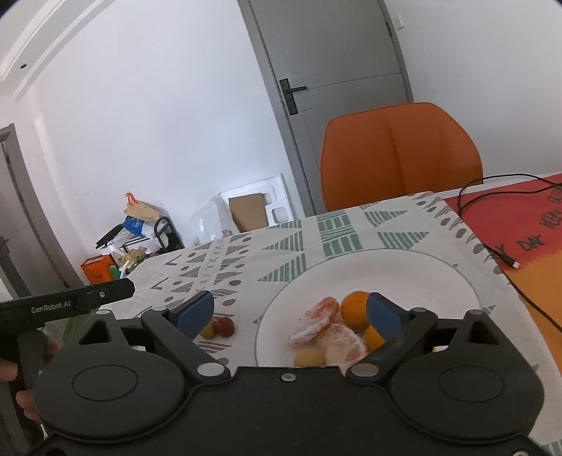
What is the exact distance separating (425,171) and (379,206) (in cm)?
31.3

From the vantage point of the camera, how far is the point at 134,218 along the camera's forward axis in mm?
1706

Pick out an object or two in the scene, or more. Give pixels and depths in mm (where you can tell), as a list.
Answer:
- small yellow fruit [308,359]: 203 mm
- white plate [415,277]: 250 mm
- red fruit [224,326]: 285 mm
- black cable [508,260]

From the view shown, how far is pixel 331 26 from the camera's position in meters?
1.208

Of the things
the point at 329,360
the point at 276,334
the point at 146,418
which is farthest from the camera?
the point at 276,334

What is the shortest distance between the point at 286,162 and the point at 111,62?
1.589m

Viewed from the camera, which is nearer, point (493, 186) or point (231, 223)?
point (493, 186)

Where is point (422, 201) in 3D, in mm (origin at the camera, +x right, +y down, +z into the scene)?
(240, -54, 429)

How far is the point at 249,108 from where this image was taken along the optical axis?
4.890 feet

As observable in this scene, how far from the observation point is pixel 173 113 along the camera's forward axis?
4.958ft

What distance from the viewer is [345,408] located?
0.044 metres

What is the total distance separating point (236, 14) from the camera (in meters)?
1.193

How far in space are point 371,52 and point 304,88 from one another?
487 millimetres

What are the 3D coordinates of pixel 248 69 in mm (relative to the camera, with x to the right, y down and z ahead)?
(-247, -993, 1372)

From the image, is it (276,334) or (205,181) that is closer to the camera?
(276,334)

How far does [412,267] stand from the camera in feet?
0.844

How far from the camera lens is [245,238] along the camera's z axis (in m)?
0.508

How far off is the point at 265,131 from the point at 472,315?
163.1 cm
